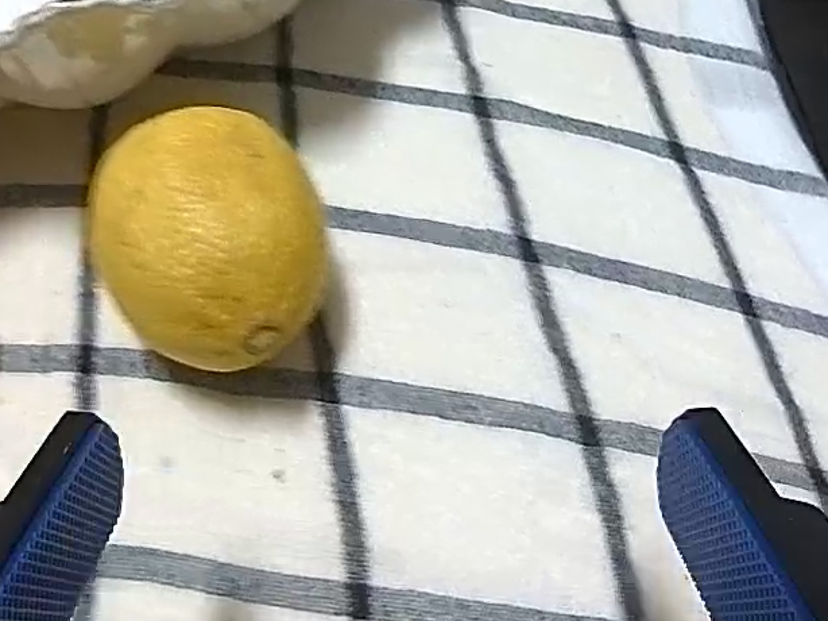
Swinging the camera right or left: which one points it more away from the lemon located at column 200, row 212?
right
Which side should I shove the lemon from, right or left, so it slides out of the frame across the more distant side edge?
left
